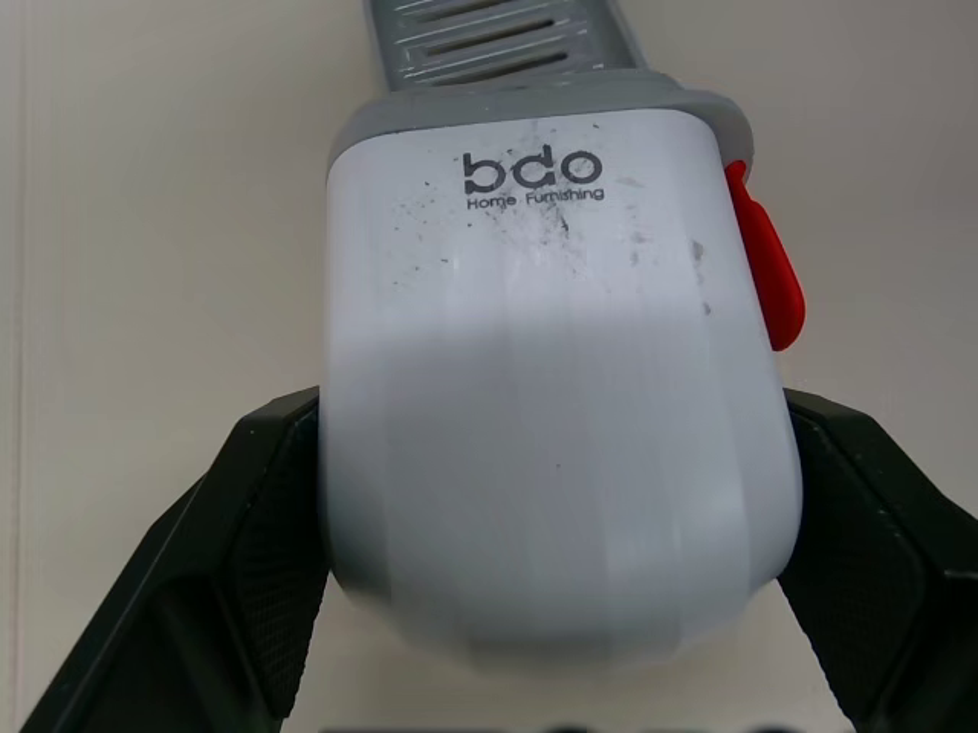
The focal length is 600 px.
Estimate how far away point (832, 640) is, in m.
0.071
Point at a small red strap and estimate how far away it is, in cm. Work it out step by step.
Pixel: (780, 290)
Endpoints: (743, 163), (793, 341)
Size in the image = sqrt((793 - 743)^2 + (341 - 163)^2) = 185 px
Real size ≈ 3.1 cm
Depth = focal length * real size / size in the image = 600 * 3.1 / 185 = 10.1 cm
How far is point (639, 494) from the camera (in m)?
0.067
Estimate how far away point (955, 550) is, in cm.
5.8
